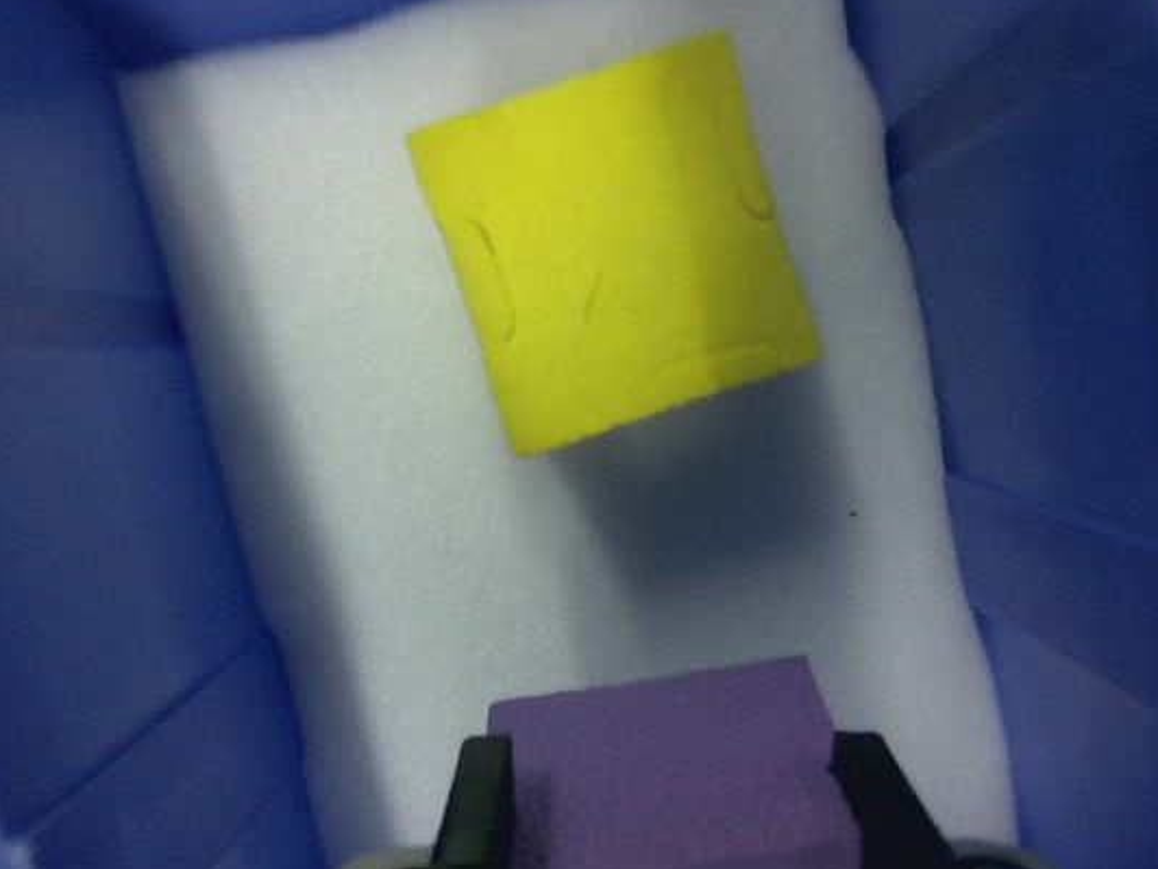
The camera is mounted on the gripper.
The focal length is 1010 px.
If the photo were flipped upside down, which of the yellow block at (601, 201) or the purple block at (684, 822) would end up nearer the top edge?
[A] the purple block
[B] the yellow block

A

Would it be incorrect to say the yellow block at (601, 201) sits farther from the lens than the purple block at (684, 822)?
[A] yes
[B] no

B

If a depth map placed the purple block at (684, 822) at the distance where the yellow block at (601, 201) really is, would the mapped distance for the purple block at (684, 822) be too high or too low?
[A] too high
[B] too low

A

